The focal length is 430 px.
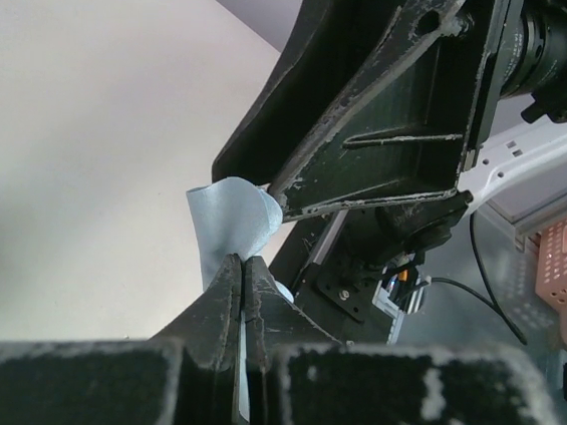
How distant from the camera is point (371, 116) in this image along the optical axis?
15.8 cm

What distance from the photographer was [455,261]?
2.118ft

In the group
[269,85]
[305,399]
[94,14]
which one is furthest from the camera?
[94,14]

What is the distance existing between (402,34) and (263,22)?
25.42 inches

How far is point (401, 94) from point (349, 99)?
27 millimetres

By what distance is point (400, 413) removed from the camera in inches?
1.23

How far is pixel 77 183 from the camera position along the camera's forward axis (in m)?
0.403

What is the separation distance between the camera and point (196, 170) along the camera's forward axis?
1.599 ft

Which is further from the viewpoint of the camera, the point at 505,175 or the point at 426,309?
the point at 426,309

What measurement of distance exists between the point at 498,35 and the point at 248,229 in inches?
4.50

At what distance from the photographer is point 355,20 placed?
0.589 feet

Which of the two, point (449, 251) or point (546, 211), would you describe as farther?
point (546, 211)

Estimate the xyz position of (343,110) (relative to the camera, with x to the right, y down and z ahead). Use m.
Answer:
(0.020, -0.034, 0.147)

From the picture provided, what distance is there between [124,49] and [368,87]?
0.476m

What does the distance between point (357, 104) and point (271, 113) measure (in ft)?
0.119

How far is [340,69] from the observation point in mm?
183

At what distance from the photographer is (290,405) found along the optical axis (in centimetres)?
3.2

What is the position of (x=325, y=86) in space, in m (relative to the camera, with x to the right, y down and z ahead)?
(0.017, -0.052, 0.181)

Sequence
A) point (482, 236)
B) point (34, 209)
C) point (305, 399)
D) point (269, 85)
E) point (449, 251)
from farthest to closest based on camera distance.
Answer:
point (482, 236) > point (449, 251) > point (34, 209) > point (269, 85) > point (305, 399)

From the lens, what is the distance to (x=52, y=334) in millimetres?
325

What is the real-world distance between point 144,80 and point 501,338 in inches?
22.69

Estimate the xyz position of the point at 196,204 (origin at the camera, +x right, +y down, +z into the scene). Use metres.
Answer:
(-0.029, -0.003, 0.144)

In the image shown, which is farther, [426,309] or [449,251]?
[449,251]
